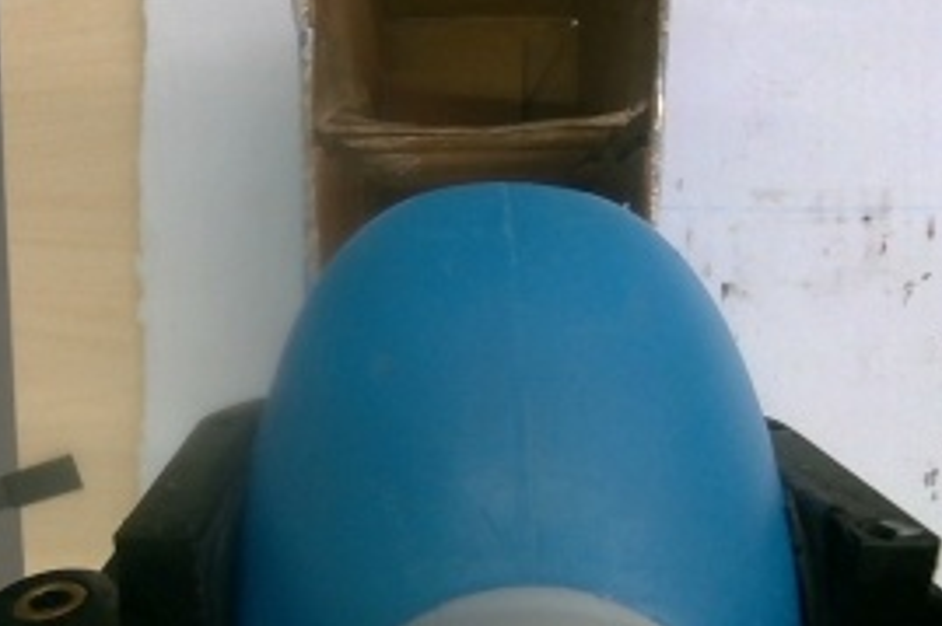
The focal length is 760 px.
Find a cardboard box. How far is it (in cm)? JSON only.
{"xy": [474, 78], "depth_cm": 37.7}
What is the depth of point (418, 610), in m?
0.066
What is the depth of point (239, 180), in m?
0.399
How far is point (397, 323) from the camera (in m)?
0.079
